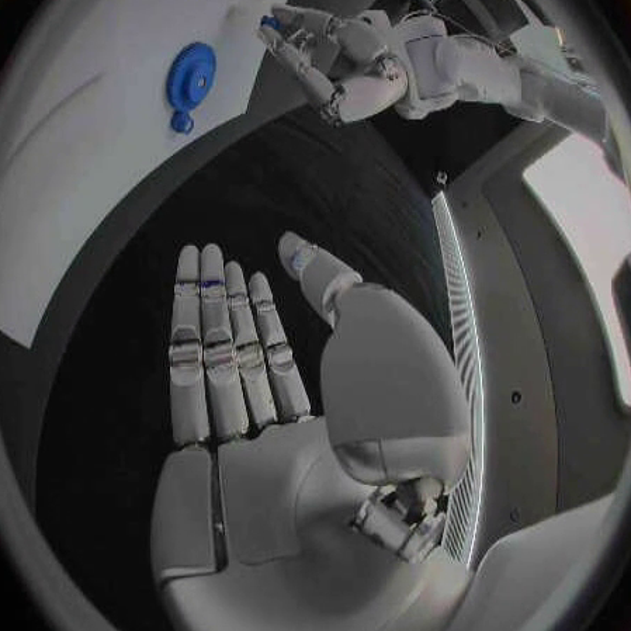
From the camera's point of view, which is nearer: the point at x=437, y=211 or the point at x=465, y=285?
=> point at x=465, y=285
Of the point at x=405, y=274 and the point at x=447, y=173, which is a longer way from the camera?
=> point at x=447, y=173
From this vantage point, how far off is the point at x=385, y=274 (m)?
=> 1.1
which is nearer, the point at x=464, y=187 or the point at x=179, y=131
=> point at x=179, y=131
How much is the distance from the point at x=179, y=131 to the point at x=447, y=173 (m)?
=> 3.2
Tell me how far it is between the point at x=405, y=274 and the point at x=437, y=211. (in m)
=> 1.7
